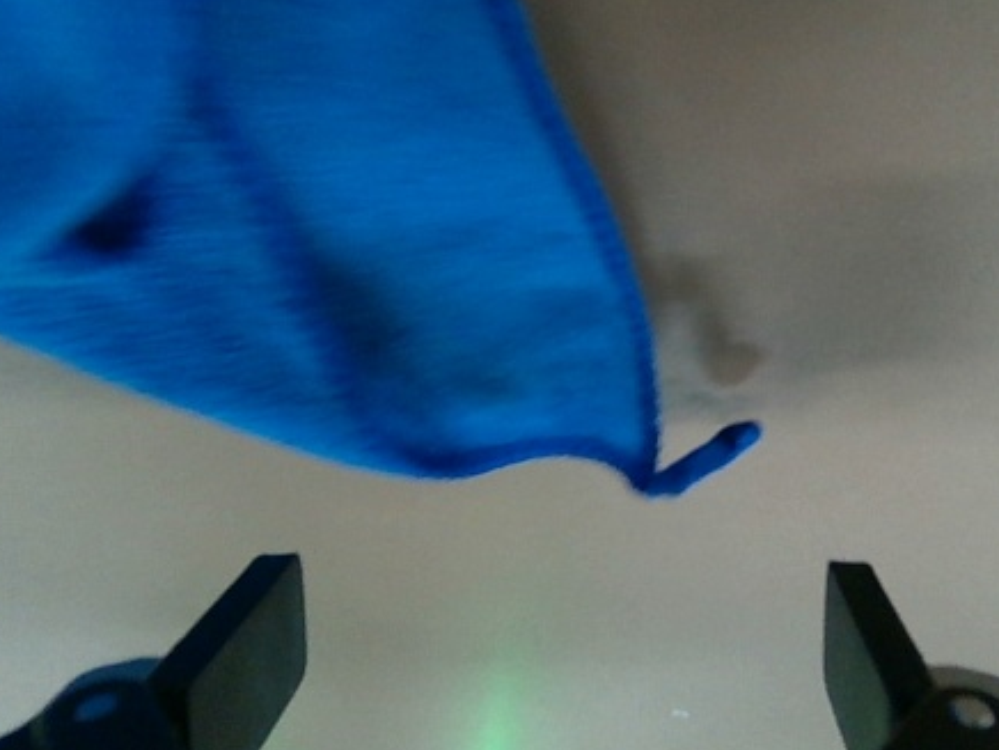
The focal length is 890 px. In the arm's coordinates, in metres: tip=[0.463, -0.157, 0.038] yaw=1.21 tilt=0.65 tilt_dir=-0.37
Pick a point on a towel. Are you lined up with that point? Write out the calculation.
Towel: at (239, 115)
Going straight down, the gripper lands at: (579, 410)
Offset right in the image ≈ -0.051 m
Offset up in the image ≈ 0.076 m
Image right, in the arm's axes = (cos(yaw), sin(yaw)) = (cos(1.21), sin(1.21)) = (0.353, 0.936)
Image up, in the arm's axes = (-sin(yaw), cos(yaw)) = (-0.936, 0.353)
Move = offset right × image right + offset up × image up = -0.051 × (0.353, 0.936) + 0.076 × (-0.936, 0.353) = (-0.089, -0.021) m
Target = tip + move = (0.463, -0.157) + (-0.089, -0.021) = (0.374, -0.178) m
Distance to move = √((-0.089)² + (-0.021)²) = 0.091 m
Lined up (within 0.02 m)? 0.091 ≥ 0.02, so no
